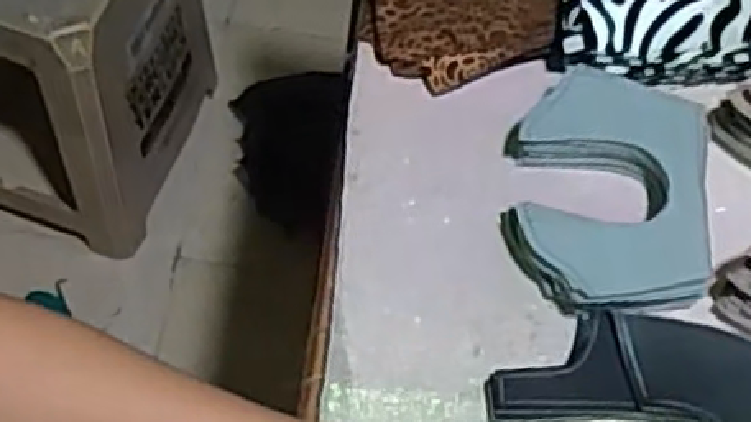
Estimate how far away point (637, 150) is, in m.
0.648
